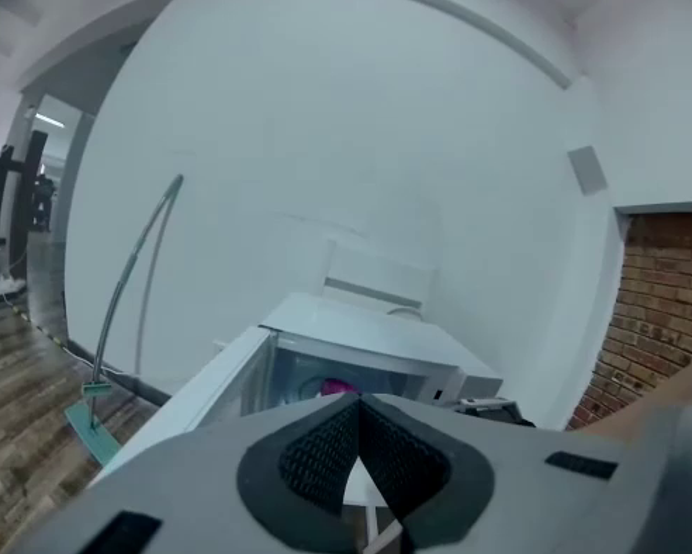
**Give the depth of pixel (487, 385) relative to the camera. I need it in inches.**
about 12.3 inches

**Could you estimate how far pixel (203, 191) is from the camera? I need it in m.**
about 0.589 meters

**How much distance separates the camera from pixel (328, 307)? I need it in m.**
about 0.510 meters

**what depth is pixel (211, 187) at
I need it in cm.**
about 58.9 centimeters

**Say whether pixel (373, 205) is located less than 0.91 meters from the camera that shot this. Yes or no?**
yes

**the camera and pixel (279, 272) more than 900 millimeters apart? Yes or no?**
no

